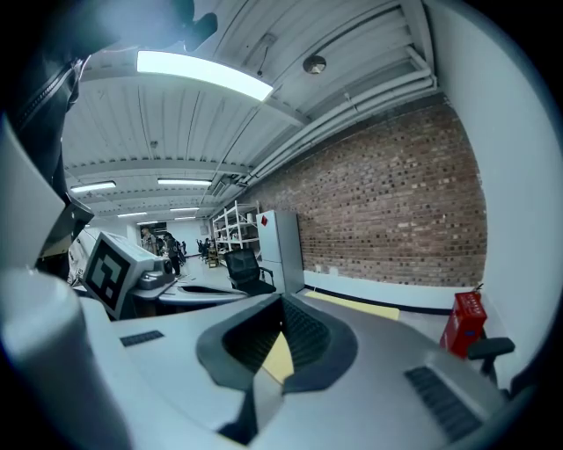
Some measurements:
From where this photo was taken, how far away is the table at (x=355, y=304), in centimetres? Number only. 65.4
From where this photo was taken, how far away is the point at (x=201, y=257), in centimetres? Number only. 506.7
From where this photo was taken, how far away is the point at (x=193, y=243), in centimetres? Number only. 463.0
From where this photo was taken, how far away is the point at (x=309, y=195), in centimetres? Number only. 219.6
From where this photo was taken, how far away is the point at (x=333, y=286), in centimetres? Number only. 199.5
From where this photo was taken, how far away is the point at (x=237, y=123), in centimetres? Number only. 163.8
